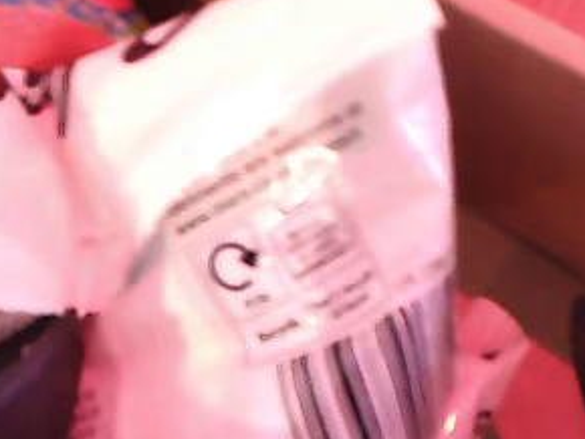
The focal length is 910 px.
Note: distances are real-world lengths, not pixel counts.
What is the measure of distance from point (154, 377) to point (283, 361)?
0.018 meters

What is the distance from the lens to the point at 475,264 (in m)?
0.182

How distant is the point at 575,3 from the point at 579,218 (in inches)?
2.38

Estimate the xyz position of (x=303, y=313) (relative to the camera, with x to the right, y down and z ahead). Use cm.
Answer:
(0.1, 1.1, 11.3)

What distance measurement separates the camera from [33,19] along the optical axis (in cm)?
14.7

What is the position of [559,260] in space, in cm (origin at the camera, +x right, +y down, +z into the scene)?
(5.3, 0.8, 18.3)

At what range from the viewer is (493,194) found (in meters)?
0.177

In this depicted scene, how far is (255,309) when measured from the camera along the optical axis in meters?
0.113

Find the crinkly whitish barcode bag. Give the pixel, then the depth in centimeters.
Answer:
[241,307], 11.4 centimeters

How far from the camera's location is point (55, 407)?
0.123 meters

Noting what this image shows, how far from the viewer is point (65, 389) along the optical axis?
0.414 ft

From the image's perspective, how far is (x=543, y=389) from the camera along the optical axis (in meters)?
0.173

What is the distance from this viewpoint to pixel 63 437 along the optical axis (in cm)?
12.6
